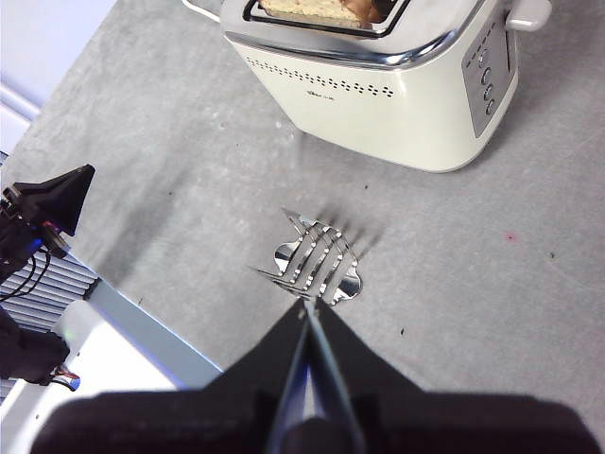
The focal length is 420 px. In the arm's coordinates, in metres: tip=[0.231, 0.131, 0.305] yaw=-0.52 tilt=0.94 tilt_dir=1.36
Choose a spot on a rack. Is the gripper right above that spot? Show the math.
Rack: pixel (317, 259)
Going straight down, the gripper lands at: (439, 417)
Offset right in the picture: about -0.108 m
Offset up in the picture: about 0.160 m
Picture right, in the arm's axes = (cos(yaw), sin(yaw)) = (cos(-0.52), sin(-0.52)) = (0.868, -0.497)
Picture up, in the arm's axes = (-sin(yaw), cos(yaw)) = (0.497, 0.868)
Move = offset right * picture right + offset up * picture up = -0.108 * (0.868, -0.497) + 0.160 * (0.497, 0.868) = (-0.014, 0.193) m
New position = tip + move = (0.231, 0.131) + (-0.014, 0.193) = (0.217, 0.324) m
Distance to move = sqrt((-0.014)^2 + 0.193^2) = 0.194 m
Lined up (within 0.02 m)? 0.194 >= 0.02, so no
